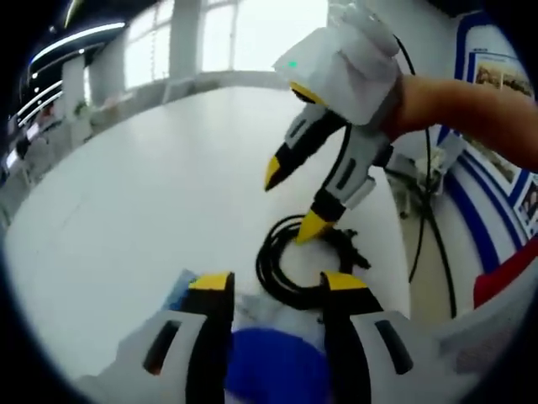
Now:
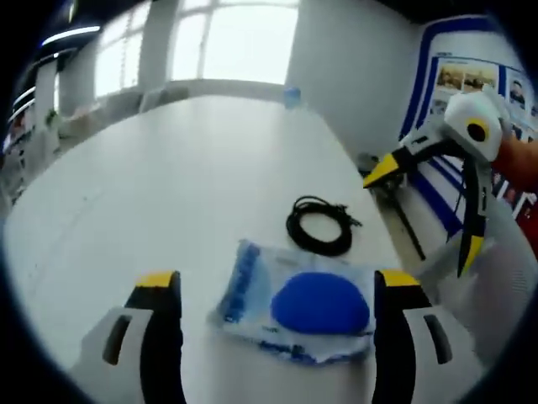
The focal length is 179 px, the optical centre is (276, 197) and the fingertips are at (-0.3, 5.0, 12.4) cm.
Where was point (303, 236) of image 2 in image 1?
[269, 279]
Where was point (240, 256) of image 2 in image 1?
[176, 291]
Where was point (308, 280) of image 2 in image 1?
[258, 338]
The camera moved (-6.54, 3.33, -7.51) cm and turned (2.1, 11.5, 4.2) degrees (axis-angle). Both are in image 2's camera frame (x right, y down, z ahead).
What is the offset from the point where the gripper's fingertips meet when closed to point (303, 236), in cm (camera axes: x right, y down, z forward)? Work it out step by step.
Same point in image 1: (269, 279)
Lens distortion: small
Corrected for the turn = (269, 279) rotated by (-2.1, -11.5, -4.2) degrees = (238, 291)
Shift in x = 238 − 303 = -65 px
Pixels from centre = 238 − 276 = -38 px
Depth = (focal length × move right − pixels from centre × move ahead) ÷ shift = (179 × (-6.54) − (-38) × (-7.51)) ÷ (-65) = (-1170.66 − 285.38) ÷ (-65) = -1456.04 ÷ (-65) = 22.4 cm
Right of the camera = (x − centre x) × depth ÷ focal length = (303 − 276) × 22.4 ÷ 179 = 3.4 cm
Down from the camera = (y − centre y) × depth ÷ focal length = (236 − 197) × 22.4 ÷ 179 = 4.9 cm
From the fingertips = (right, down, depth) − fingertips = (3.4, 4.9, 22.4) − (-0.3, 5.0, 12.4) = (3.7, -0.1, 10.0) cm
Is that point where the fingertips would close? no
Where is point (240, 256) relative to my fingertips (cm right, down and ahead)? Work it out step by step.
Same point in image 1: (176, 291)
Lens distortion: too large to triangulate
Depth ≈ 17.3 cm
Right of the camera ≈ -3.6 cm
Down from the camera ≈ 6.0 cm
From the fingertips = (right, down, depth) − fingertips = (-3.6, 6.0, 17.3) − (-0.3, 5.0, 12.4) = (-3.3, 1.0, 4.9) cm
Is that point where the fingertips would close? no
